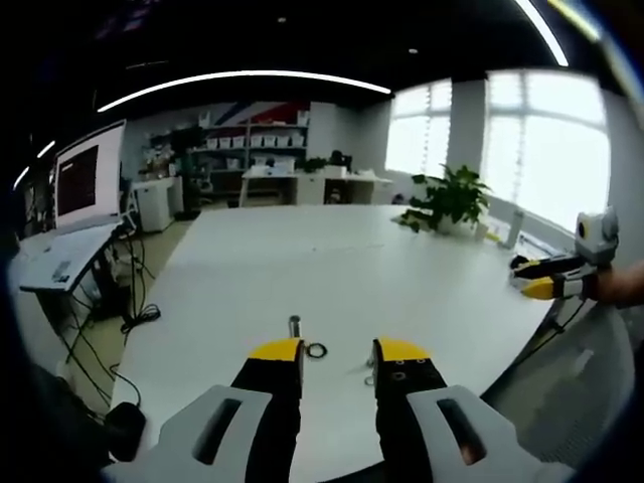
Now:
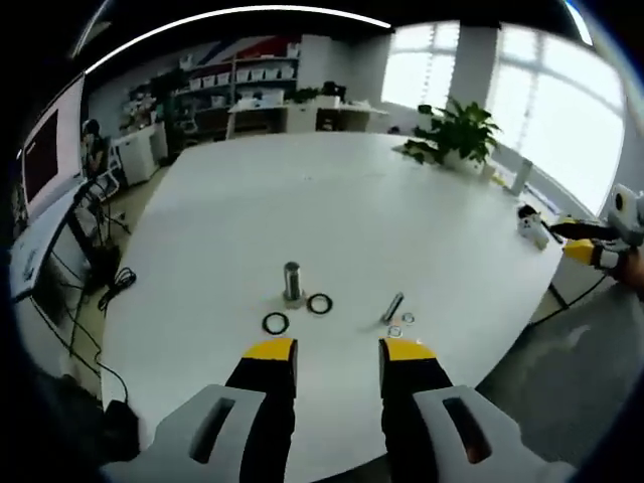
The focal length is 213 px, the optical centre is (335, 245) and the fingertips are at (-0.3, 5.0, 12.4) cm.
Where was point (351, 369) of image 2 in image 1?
[345, 406]
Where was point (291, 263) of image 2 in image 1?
[294, 316]
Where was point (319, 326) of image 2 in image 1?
[316, 368]
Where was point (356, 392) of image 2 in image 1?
[350, 424]
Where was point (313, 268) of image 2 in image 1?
[313, 321]
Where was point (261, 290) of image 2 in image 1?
[269, 337]
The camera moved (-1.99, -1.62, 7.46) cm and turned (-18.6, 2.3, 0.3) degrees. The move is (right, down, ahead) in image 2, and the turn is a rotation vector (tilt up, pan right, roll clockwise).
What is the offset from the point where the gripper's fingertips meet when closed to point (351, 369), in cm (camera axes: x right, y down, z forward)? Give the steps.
Same point in image 1: (345, 406)
Lens distortion: too large to triangulate
Estimated depth ~ 21.7 cm
Right of the camera ~ 1.9 cm
Down from the camera ~ 14.5 cm
From the fingertips = (right, down, depth) - fingertips = (1.9, 14.5, 21.7) - (-0.3, 5.0, 12.4) = (2.2, 9.5, 9.3) cm
Between the fingers? no
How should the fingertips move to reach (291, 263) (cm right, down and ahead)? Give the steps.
Same point in image 1: (294, 316)
Lens distortion: too large to triangulate
Estimated depth ~ 24.3 cm
Right of the camera = (x - centre x) * depth / focal length = (291 - 335) * 24.3 / 213 = -5.0 cm
Down from the camera = (y - centre y) * depth / focal length = (263 - 245) * 24.3 / 213 = 2.1 cm
From the fingertips = (right, down, depth) - fingertips = (-5.0, 2.1, 24.3) - (-0.3, 5.0, 12.4) = (-4.7, -2.9, 11.9) cm
Between the fingers? no
